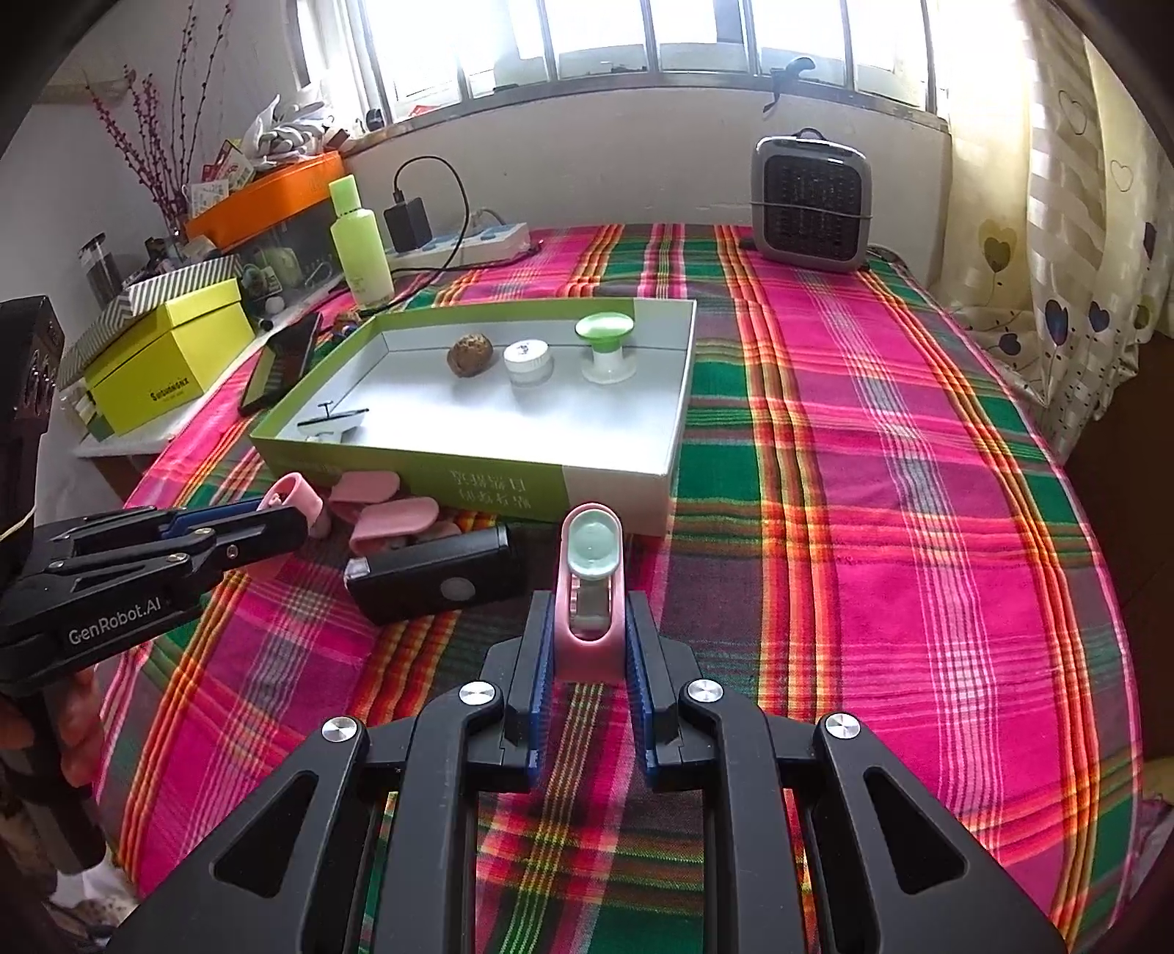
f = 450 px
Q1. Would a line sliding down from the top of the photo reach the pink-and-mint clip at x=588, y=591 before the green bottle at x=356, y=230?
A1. no

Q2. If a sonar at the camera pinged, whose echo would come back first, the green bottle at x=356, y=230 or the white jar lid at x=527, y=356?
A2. the white jar lid

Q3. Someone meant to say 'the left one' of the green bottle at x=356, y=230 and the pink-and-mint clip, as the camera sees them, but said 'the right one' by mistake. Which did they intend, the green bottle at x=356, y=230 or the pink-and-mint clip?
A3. the green bottle

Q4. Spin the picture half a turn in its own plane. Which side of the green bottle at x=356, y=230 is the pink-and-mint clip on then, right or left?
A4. left

